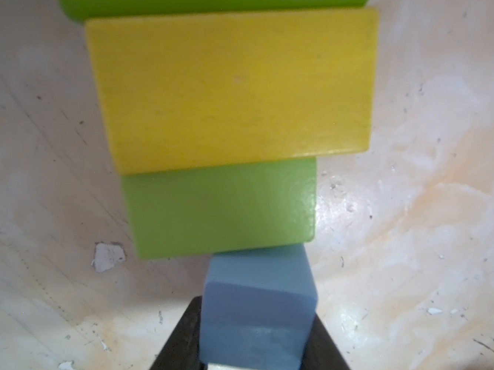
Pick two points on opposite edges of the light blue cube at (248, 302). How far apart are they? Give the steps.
Real size ≈ 3.1 cm
Edges: (203, 296), (315, 312)
Apparent size = √((315 − 203)² + (312 − 296)²) = 113 px
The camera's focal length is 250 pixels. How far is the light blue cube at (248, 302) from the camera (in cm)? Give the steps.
Depth = focal length × real size / apparent size = 250 × 3.1 / 113 = 6.9 cm
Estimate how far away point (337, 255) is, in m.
0.103
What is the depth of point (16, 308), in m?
0.094
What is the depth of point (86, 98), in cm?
7.6
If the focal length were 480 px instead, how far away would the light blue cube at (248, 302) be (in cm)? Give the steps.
Depth = focal length × real size / apparent size = 480 × 3.1 / 113 = 13.2 cm
